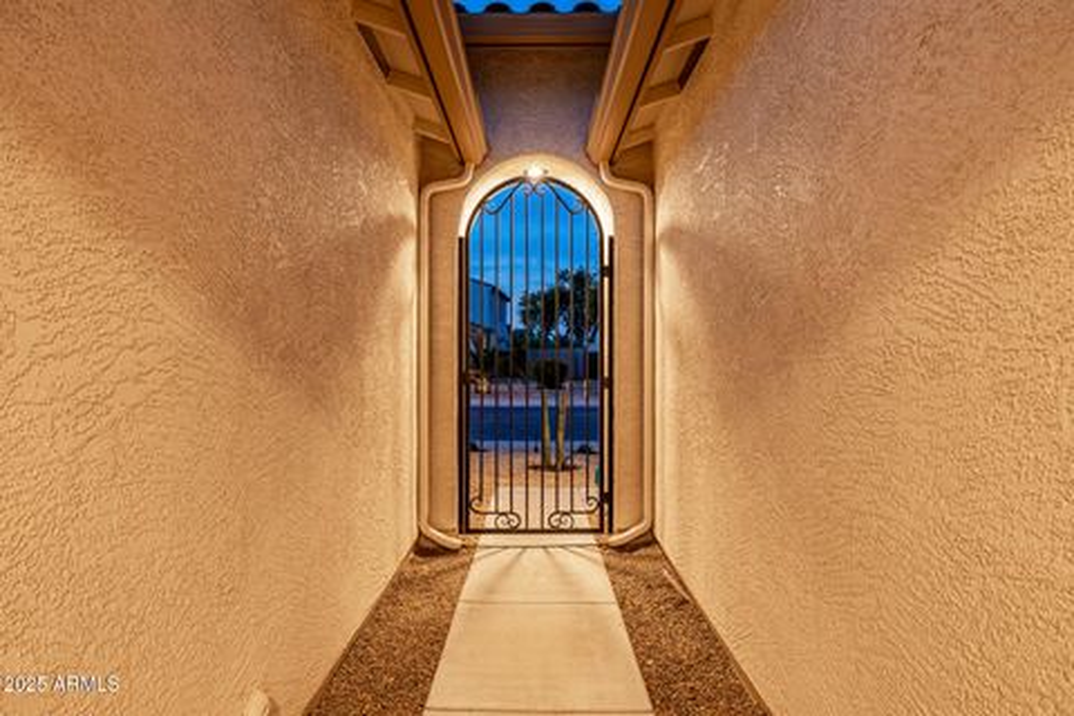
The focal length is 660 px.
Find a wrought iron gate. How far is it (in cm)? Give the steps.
Position in the image: (535, 365)
Edge pixels: (535, 182), (535, 531)
Size in the image = 531 - 182 = 349 px
True size ~ 223.0 cm
Depth = focal length * true size / size in the image = 660 * 223.0 / 349 = 421.7 cm
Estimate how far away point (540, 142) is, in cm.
346.2
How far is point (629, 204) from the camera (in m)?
3.522
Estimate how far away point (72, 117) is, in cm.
139.3
